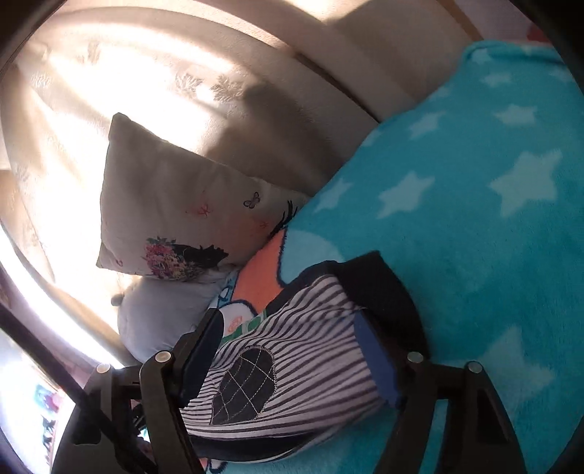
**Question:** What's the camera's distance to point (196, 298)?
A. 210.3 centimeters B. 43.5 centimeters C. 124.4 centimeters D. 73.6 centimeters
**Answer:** B.

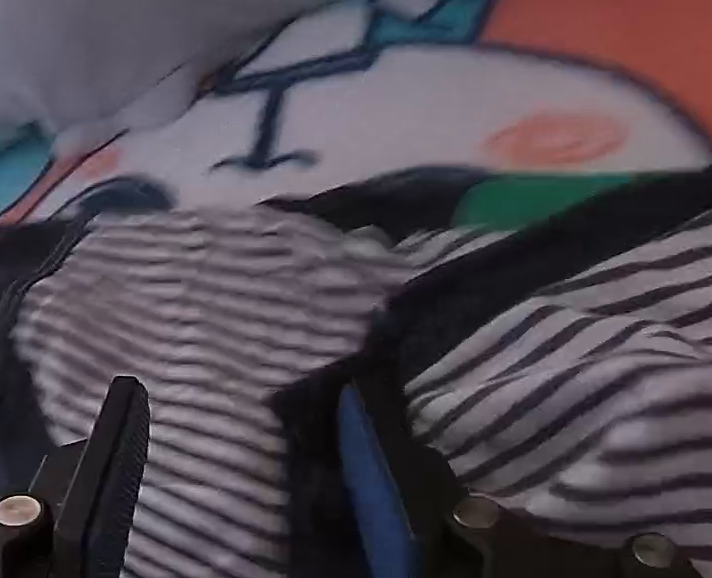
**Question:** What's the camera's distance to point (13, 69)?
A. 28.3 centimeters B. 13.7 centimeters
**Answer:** A.

